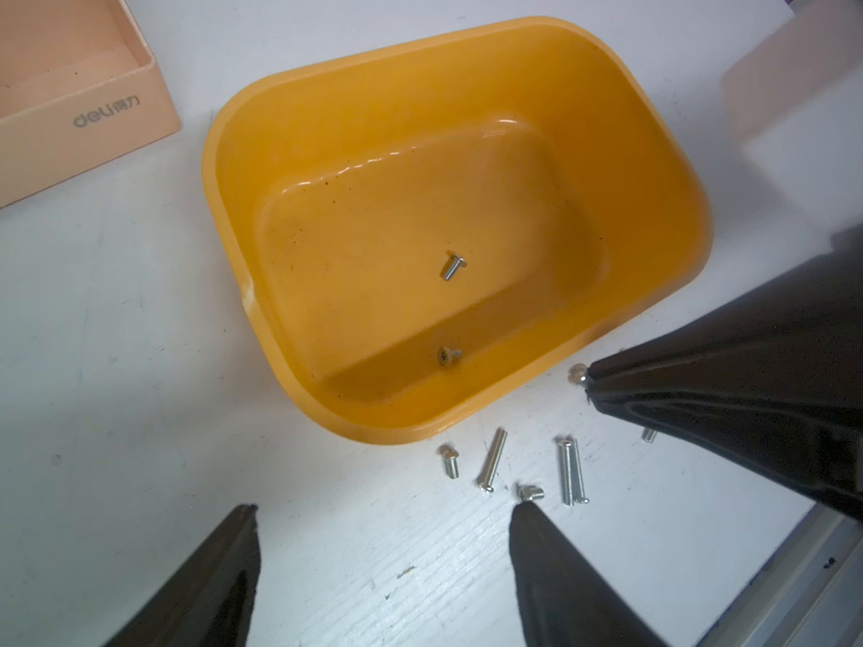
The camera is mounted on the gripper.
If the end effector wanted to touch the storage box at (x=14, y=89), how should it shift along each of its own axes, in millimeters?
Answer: 204 mm left, 96 mm up, 170 mm forward
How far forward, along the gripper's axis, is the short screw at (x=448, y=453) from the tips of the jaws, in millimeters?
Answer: around 84 mm
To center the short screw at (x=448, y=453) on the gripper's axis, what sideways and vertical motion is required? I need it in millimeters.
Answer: 32 mm right, 68 mm down
